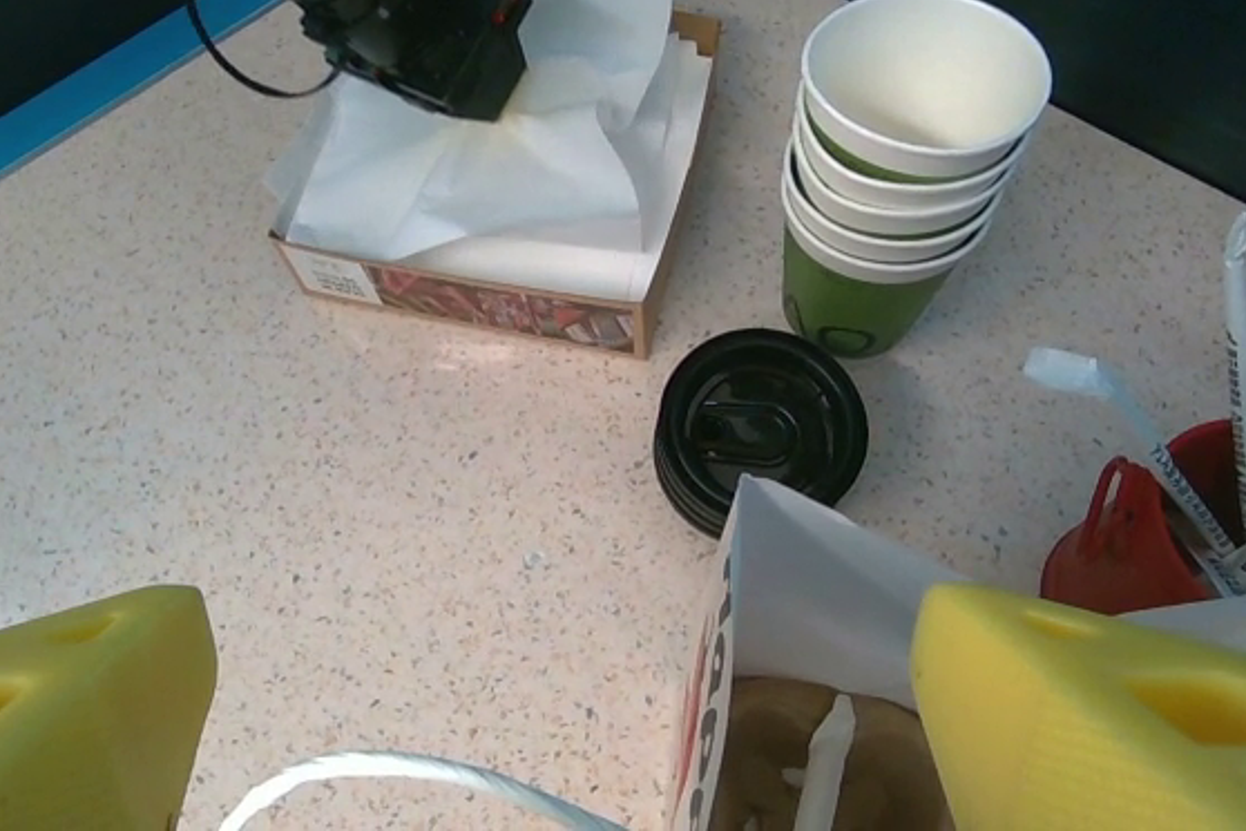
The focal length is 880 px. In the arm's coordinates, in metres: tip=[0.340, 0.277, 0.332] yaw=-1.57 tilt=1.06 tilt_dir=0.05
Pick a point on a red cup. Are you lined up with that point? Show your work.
Red cup: pixel (1117, 564)
Going straight down, the gripper lands at: (629, 825)
Gap right in the image ≈ 0.182 m
Gap up in the image ≈ 0.075 m
Image right, in the arm's axes = (cos(yaw), sin(yaw)) = (cos(-1.57), sin(-1.57)) = (0.001, -1.000)
Image up, in the arm's axes = (-sin(yaw), cos(yaw)) = (1.000, 0.001)
Move = gap right × image right + gap up × image up = 0.182 × (0.001, -1.000) + 0.075 × (1.000, 0.001) = (0.075, -0.182) m
Goal = tip + move = (0.340, 0.277) + (0.075, -0.182) = (0.415, 0.095) m
Distance to move = √(0.075² + (-0.182)²) = 0.197 m
Lined up (within 0.02 m)? 0.197 ≥ 0.02, so no
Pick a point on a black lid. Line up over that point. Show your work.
Black lid: pixel (760, 405)
Going straight down, the gripper lands at: (629, 825)
Gap right in the image ≈ 0.070 m
Gap up in the image ≈ 0.165 m
Image right, in the arm's axes = (cos(yaw), sin(yaw)) = (cos(-1.57), sin(-1.57)) = (0.001, -1.000)
Image up, in the arm's axes = (-sin(yaw), cos(yaw)) = (1.000, 0.001)
Move = gap right × image right + gap up × image up = 0.070 × (0.001, -1.000) + 0.165 × (1.000, 0.001) = (0.165, -0.070) m
Goal = tip + move = (0.340, 0.277) + (0.165, -0.070) = (0.505, 0.207) m
Distance to move = √(0.165² + (-0.070)²) = 0.179 m
Lined up before moving (within 0.02 m)? 0.179 ≥ 0.02, so no
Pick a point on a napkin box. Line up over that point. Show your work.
Napkin box: pixel (382, 284)
Going straight down, the gripper lands at: (629, 825)
Gap right in the image ≈ -0.118 m
Gap up in the image ≈ 0.250 m
Image right, in the arm's axes = (cos(yaw), sin(yaw)) = (cos(-1.57), sin(-1.57)) = (0.001, -1.000)
Image up, in the arm's axes = (-sin(yaw), cos(yaw)) = (1.000, 0.001)
Move = gap right × image right + gap up × image up = -0.118 × (0.001, -1.000) + 0.250 × (1.000, 0.001) = (0.250, 0.118) m
Goal = tip + move = (0.340, 0.277) + (0.250, 0.118) = (0.590, 0.395) m
Distance to move = √(0.250² + 0.118²) = 0.276 m
Lined up before moving (within 0.02 m)? 0.276 ≥ 0.02, so no
